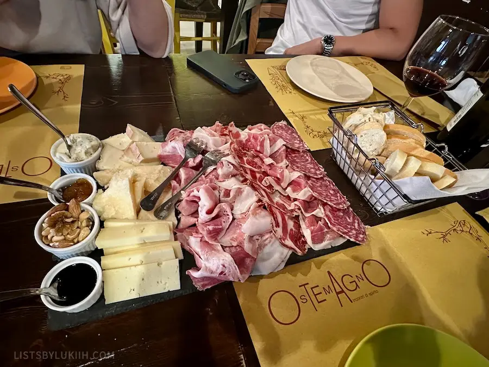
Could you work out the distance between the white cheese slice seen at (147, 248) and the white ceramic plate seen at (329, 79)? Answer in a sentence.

I'd say 500 millimeters.

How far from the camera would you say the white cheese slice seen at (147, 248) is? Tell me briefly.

About 375 millimeters from the camera.

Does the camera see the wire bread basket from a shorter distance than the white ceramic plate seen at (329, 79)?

yep

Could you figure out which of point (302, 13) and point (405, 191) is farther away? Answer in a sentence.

Point (302, 13) is further away.

